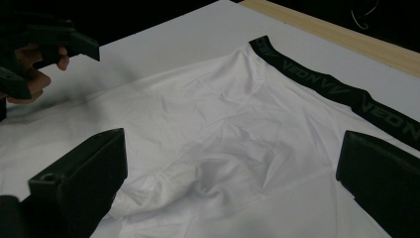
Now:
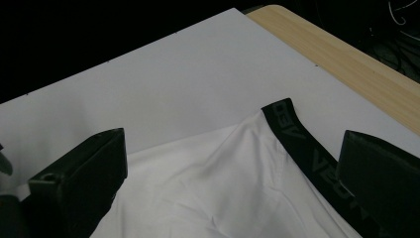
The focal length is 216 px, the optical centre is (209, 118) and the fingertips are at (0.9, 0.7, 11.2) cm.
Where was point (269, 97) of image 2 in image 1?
[253, 36]
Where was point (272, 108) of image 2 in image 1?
[256, 41]
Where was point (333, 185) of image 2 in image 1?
[296, 73]
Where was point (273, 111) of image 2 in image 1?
[256, 43]
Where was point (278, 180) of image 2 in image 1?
[262, 75]
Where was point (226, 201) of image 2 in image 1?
[225, 93]
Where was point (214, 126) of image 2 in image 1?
[214, 55]
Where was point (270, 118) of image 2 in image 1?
[255, 47]
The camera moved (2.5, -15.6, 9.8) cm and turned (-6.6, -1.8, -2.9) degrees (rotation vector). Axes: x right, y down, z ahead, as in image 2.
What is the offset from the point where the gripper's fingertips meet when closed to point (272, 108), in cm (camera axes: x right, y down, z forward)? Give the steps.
Match in image 1: (256, 41)
Lens distortion: small
Corrected for the turn = (256, 41) rotated by (6.6, 1.8, 2.9) degrees = (270, 14)
Disparity in y = 14 − 108 = -94 px
Pixels from centre = 14 − 118 = -104 px
Depth = (focal length × move down − pixels from centre × move ahead) / disparity = (216 × (-15.6) − (-104) × 9.8) / (-94) = (-3369.6 − (-1019.2)) / (-94) = -2350.4 / (-94) = 25.0 cm
Right of the camera = (x − centre x) × depth / focal length = (272 − 209) × 25.0 / 216 = 7.3 cm
Down from the camera = (y − centre y) × depth / focal length = (108 − 118) × 25.0 / 216 = -1.2 cm
From the fingertips = (right, down, depth) − fingertips = (7.3, -1.2, 25.0) − (0.9, 0.7, 11.2) = (6.4, -1.9, 13.8) cm
Would the fingertips close on that exact spot? no
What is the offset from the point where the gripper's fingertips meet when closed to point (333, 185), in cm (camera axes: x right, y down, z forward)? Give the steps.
Match in image 1: (296, 73)
Lens distortion: small
Corrected for the turn = (296, 73) rotated by (6.6, 1.8, 2.9) degrees = (310, 50)
Disparity in y = 50 − 185 = -135 px
Pixels from centre = 50 − 118 = -68 px
Depth = (focal length × move down − pixels from centre × move ahead) / disparity = (216 × (-15.6) − (-68) × 9.8) / (-135) = (-3369.6 − (-666.4)) / (-135) = -2703.2 / (-135) = 20.0 cm
Right of the camera ≈ 11.6 cm
Down from the camera ≈ 6.3 cm
From the fingertips = (right, down, depth) − fingertips = (11.6, 6.3, 20.0) − (0.9, 0.7, 11.2) = (10.7, 5.6, 8.8) cm
Would the fingertips close on that exact spot? no
